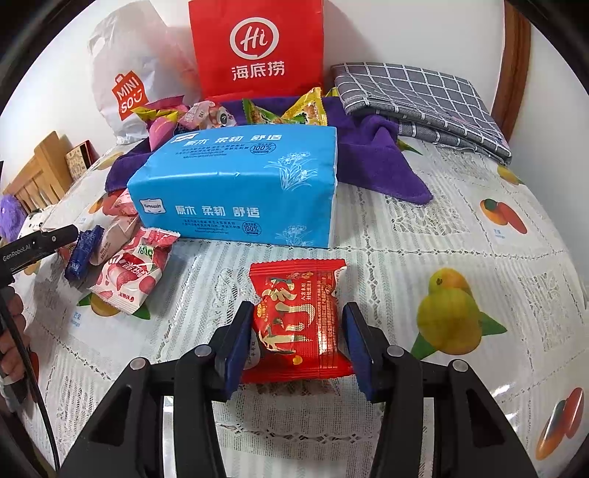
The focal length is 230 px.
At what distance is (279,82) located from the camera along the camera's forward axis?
313 millimetres

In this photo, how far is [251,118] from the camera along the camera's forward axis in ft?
0.66

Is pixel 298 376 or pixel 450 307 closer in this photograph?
pixel 298 376

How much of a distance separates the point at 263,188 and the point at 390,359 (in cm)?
10.7

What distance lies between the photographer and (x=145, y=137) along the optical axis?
367 millimetres

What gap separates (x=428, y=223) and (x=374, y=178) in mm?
64

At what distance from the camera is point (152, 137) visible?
22.8 centimetres

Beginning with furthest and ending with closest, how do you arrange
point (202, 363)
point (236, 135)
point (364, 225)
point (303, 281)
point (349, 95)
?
point (349, 95), point (364, 225), point (236, 135), point (303, 281), point (202, 363)

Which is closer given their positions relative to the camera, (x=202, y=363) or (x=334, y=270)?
(x=202, y=363)

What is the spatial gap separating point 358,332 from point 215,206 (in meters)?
0.11

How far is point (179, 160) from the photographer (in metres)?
0.14

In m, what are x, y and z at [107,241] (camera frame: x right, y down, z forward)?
(-0.168, -0.008, 0.146)

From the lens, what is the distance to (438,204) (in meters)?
0.19

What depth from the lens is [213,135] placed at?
0.15 metres

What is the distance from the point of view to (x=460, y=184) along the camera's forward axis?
0.21m

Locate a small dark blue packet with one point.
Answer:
(85, 254)

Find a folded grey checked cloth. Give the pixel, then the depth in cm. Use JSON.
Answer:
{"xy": [423, 96], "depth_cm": 31.0}

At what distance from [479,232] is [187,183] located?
24.6 centimetres

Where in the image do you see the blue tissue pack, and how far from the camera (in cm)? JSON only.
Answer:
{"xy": [243, 191], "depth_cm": 12.8}

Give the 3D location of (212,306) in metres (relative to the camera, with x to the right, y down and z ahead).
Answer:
(-0.053, 0.034, 0.129)

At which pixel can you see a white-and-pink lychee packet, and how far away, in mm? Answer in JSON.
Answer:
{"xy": [129, 283], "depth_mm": 118}

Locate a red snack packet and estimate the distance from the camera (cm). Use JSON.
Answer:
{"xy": [298, 320], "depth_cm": 10.3}
